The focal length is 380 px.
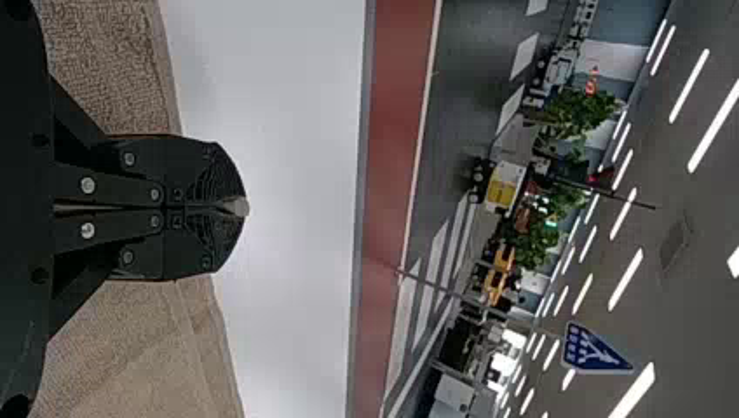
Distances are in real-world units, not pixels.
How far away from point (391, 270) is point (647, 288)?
3958mm

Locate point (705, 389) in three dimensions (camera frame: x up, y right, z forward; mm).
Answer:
(-1514, 2787, 3114)

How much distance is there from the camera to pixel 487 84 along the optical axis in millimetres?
4717

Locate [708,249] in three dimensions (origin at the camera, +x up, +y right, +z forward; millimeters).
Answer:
(-442, 3520, 3882)

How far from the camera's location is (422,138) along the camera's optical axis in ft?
10.59

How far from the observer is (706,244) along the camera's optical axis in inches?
155.47

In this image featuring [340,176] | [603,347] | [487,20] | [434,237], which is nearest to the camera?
[340,176]

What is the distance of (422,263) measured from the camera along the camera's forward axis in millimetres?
4633

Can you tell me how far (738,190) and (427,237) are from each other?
3101 mm

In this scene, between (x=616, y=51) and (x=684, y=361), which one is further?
(x=616, y=51)

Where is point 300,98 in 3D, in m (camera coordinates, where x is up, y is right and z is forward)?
(0.098, -0.062, 0.337)

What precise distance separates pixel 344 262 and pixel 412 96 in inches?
95.92

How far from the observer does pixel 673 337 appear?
3940mm

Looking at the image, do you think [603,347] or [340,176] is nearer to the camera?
[340,176]

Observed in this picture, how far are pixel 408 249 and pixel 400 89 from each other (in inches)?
74.52

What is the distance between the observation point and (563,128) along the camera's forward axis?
799.2cm

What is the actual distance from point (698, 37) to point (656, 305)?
5.84 metres

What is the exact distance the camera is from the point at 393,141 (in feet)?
8.78

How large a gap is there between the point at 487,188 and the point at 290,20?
5.66 meters

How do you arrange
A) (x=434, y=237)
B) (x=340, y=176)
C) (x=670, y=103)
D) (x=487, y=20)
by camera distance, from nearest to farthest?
1. (x=340, y=176)
2. (x=487, y=20)
3. (x=434, y=237)
4. (x=670, y=103)

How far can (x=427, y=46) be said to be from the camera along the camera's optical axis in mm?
2680

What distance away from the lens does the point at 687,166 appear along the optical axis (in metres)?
5.32

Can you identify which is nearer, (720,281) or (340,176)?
(340,176)
